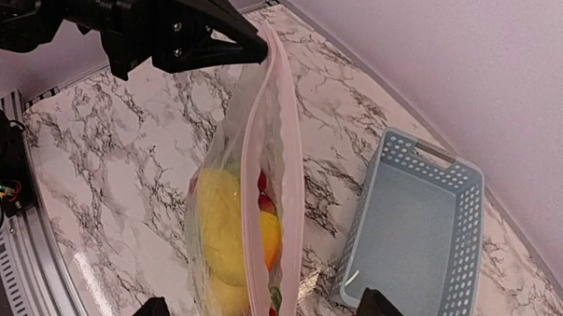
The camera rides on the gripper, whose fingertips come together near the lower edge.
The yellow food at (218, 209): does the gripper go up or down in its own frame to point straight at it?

down

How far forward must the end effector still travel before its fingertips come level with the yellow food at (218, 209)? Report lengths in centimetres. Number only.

14.9

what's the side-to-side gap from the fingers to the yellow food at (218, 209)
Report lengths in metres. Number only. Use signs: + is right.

-0.034

